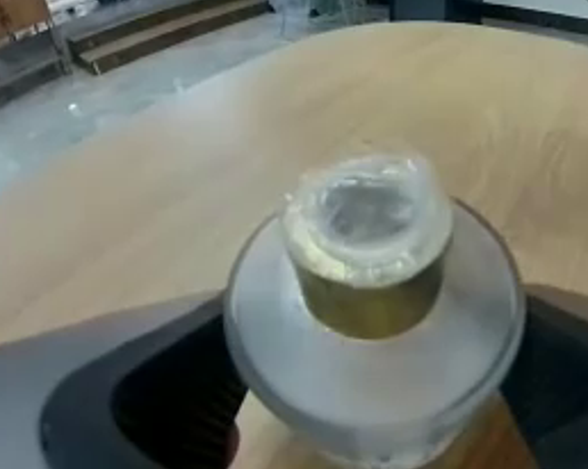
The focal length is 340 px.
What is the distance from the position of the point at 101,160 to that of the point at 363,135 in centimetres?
21.8

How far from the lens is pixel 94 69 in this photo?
1.907 metres

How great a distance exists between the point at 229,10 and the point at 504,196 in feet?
9.004

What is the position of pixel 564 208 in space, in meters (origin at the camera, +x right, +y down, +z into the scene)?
(0.153, -0.005, 0.163)

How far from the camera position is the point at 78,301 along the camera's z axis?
0.184 metres

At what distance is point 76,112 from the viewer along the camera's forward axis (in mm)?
1571

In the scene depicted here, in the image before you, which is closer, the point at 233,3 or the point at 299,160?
the point at 299,160

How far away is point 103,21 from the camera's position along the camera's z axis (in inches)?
84.58

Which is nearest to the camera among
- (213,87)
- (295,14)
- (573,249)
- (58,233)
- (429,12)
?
(573,249)

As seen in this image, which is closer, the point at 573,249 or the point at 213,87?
the point at 573,249

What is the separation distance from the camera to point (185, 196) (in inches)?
9.06

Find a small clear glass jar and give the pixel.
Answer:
(374, 315)

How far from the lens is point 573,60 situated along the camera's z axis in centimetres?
27.2

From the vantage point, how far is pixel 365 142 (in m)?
0.239

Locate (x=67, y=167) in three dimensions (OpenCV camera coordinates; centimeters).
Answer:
(-19.7, -4.5, 28.1)

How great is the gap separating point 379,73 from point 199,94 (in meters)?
0.190

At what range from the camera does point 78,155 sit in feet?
0.959

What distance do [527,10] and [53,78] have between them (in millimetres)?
3228
